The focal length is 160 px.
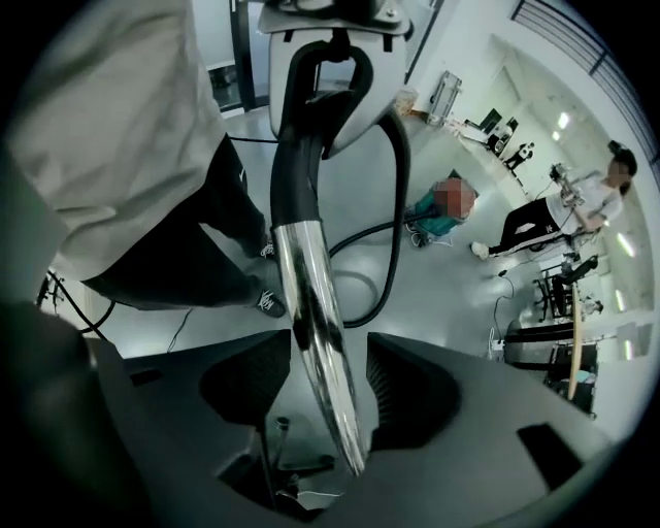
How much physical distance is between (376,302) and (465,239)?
43.49 inches

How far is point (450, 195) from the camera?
0.76 metres

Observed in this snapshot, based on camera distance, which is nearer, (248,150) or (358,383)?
(358,383)

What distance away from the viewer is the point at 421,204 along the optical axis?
3.355 ft

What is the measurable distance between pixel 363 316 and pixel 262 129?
2.03 m

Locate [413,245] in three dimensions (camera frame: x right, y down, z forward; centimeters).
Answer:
(66.9, -10.2, 109.1)

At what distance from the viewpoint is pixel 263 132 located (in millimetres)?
1354

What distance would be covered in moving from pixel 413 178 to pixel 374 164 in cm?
43.5

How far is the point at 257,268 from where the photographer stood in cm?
89.3

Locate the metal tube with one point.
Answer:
(308, 300)

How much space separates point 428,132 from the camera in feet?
6.66

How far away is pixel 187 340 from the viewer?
0.69 m

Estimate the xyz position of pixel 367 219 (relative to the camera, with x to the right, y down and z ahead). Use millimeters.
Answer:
(321, -296, 1116)

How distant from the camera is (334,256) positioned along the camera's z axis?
988mm

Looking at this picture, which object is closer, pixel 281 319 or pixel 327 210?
pixel 281 319

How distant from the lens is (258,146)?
1261 millimetres

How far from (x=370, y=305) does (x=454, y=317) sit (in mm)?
706

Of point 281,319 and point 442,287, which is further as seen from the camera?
point 442,287
